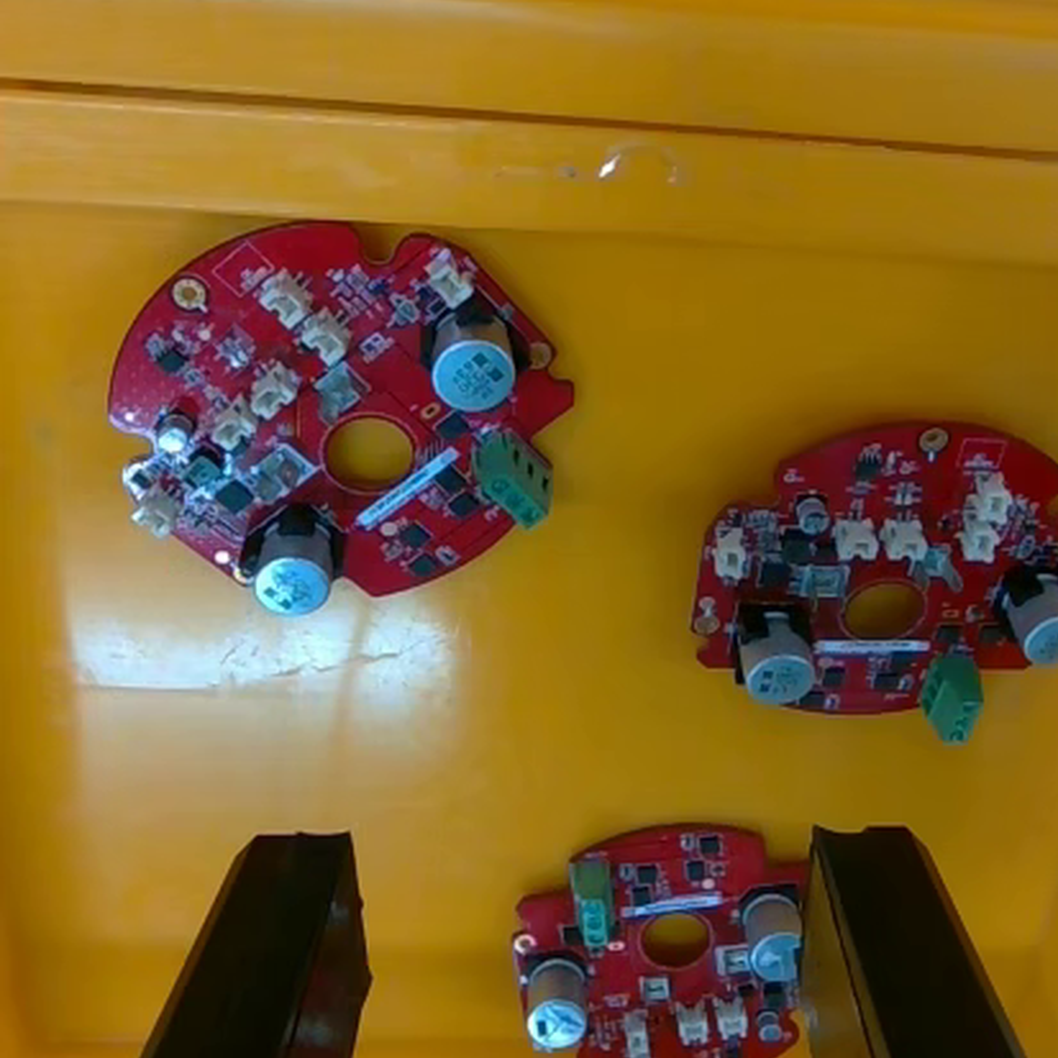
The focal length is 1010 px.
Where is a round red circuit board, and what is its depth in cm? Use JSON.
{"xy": [224, 336], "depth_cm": 19.9}
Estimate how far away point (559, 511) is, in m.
0.232
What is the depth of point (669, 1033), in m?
0.287
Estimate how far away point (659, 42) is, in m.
0.133
